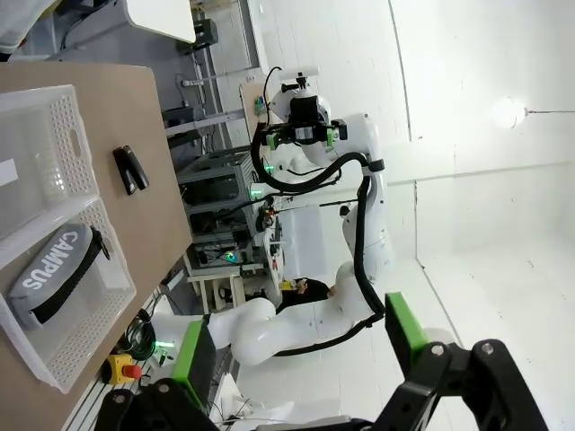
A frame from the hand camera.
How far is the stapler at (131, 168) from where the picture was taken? 70 centimeters.
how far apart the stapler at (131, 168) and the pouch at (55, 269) 35 centimeters.
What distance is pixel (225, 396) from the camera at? 114 centimeters.
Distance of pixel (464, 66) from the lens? 331 centimeters.
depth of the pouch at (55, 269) 42 centimeters.
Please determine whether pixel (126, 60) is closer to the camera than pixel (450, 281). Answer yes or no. Yes.
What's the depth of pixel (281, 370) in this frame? 314 centimeters.
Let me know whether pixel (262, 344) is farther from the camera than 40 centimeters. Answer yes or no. Yes.
